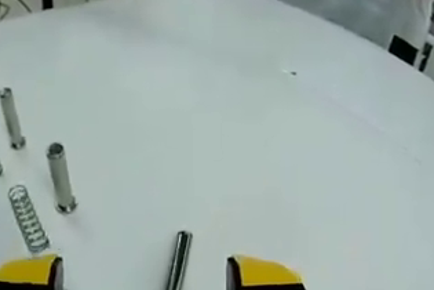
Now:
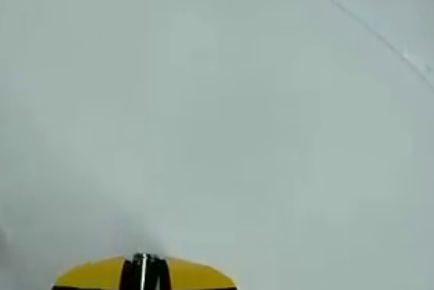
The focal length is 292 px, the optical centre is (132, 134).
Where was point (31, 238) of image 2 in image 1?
[106, 222]
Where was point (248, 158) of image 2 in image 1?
[250, 191]
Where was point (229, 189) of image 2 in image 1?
[237, 207]
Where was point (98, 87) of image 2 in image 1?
[155, 144]
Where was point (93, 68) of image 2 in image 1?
[151, 132]
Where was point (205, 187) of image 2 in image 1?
[222, 204]
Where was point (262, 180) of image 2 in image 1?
[259, 204]
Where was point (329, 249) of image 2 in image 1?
[309, 250]
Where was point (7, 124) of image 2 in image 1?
[92, 157]
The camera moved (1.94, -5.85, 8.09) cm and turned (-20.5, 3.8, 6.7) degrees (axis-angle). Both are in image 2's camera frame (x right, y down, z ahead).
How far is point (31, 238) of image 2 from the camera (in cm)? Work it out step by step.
Match in image 1: (106, 222)
Lens distortion: too large to triangulate
Depth ≈ 12.8 cm
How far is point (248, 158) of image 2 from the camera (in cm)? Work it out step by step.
Match in image 1: (250, 191)
Lens distortion: too large to triangulate
Depth ≈ 15.0 cm
